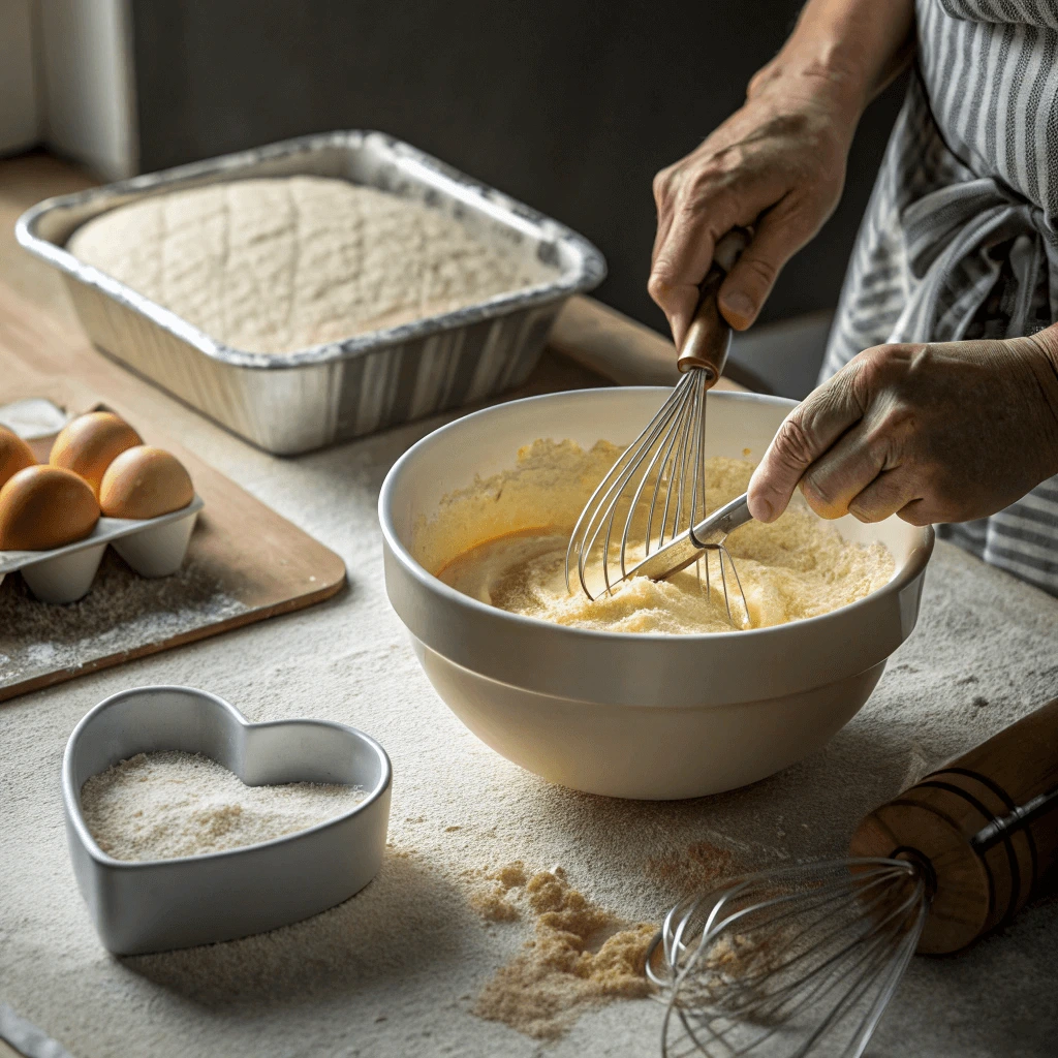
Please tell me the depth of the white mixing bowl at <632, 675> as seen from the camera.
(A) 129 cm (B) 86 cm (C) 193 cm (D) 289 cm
B
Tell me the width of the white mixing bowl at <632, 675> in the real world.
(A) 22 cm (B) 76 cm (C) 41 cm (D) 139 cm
A
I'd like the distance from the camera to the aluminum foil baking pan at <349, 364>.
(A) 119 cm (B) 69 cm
A
